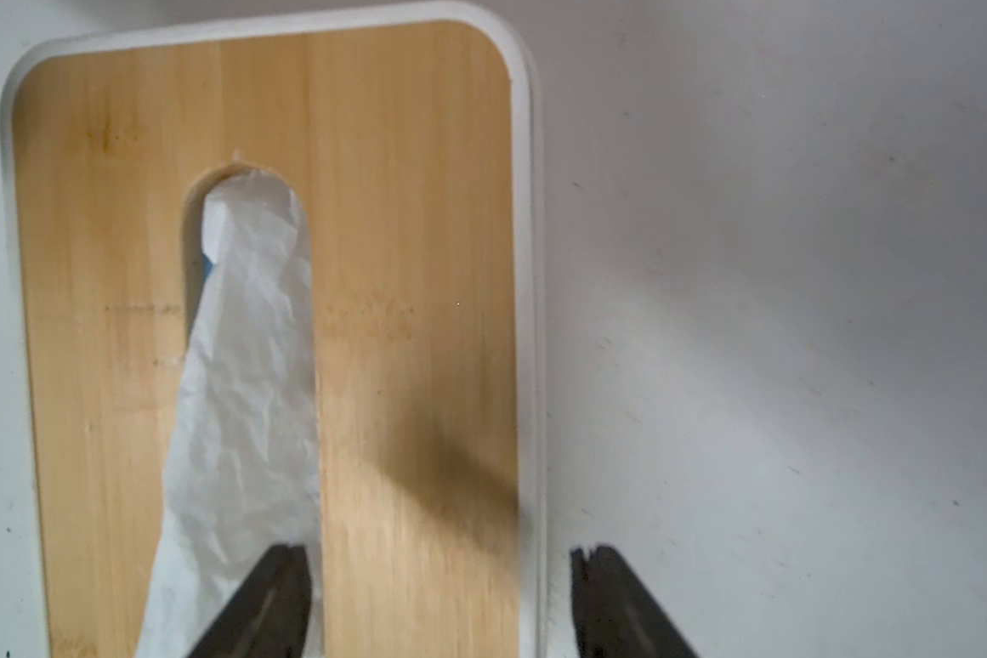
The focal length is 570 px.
How do I reposition the tool tip sideways and up or down so it's aimed at the tissue paper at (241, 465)?
Answer:
About 3.9 cm left and 0.0 cm up.
find the forward offset of the tissue paper from the fingertips along the gripper's axis
Answer:
About 2.3 cm along the axis.
